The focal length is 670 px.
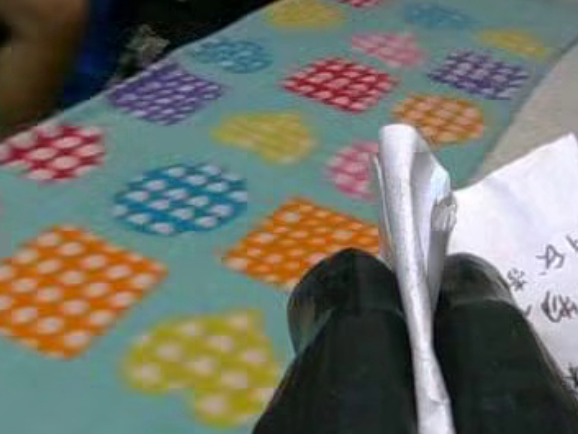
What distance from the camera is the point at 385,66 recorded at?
99.3cm

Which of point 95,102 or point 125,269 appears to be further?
point 95,102

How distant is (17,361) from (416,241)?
0.511 meters

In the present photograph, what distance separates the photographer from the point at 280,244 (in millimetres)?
658

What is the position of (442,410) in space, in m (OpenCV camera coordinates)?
(0.015, 0.019, 0.063)

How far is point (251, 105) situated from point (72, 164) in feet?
0.792

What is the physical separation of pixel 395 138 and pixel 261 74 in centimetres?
87.7

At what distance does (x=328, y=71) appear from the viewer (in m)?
0.972

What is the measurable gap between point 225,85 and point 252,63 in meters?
0.080

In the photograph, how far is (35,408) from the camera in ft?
1.619

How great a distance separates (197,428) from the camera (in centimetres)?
48.1

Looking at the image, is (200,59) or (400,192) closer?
(400,192)

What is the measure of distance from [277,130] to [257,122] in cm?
3.2

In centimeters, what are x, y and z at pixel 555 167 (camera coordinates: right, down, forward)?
(5.3, -1.0, 13.0)

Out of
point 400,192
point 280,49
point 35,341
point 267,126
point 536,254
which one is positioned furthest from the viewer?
point 280,49

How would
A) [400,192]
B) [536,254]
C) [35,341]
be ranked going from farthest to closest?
[35,341], [536,254], [400,192]

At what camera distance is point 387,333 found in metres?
0.070

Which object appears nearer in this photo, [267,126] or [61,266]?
[61,266]

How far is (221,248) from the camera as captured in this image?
652mm

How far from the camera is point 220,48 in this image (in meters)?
1.006

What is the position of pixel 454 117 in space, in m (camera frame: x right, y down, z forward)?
(0.223, -0.133, 0.887)

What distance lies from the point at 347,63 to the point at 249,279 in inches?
19.27

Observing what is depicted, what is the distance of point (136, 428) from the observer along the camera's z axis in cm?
48.0
